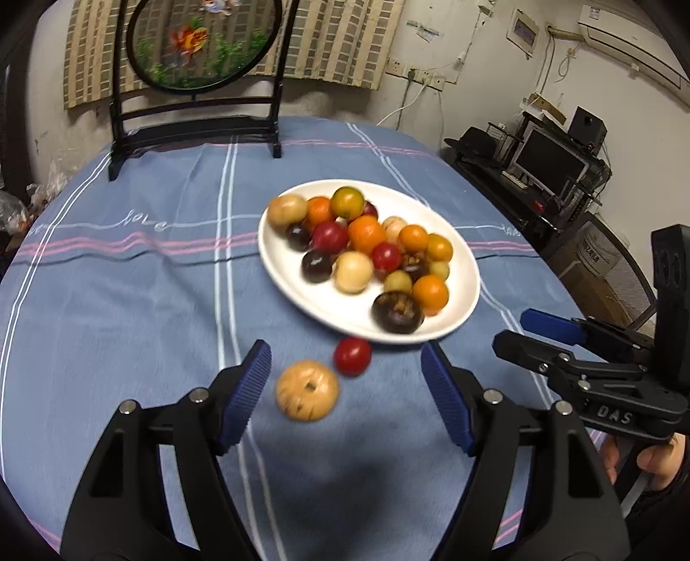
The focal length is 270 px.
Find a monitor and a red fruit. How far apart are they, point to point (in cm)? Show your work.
Monitor: at (552, 164), depth: about 103.2 cm
Red fruit: at (352, 356), depth: about 19.3 cm
Difference across the image: about 132.3 cm
Depth difference = 103.2 - 19.3 = 83.9 cm
Straight-line distance = sqrt(difference across the image^2 + depth difference^2) = sqrt(132.3^2 + 83.9^2) = 156.7 cm
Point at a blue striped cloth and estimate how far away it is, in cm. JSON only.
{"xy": [130, 302], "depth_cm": 18.9}
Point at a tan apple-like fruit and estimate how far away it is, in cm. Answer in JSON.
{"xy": [307, 391], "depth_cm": 16.4}
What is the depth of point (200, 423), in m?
0.060
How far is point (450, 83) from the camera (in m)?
1.043
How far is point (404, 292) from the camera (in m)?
0.240
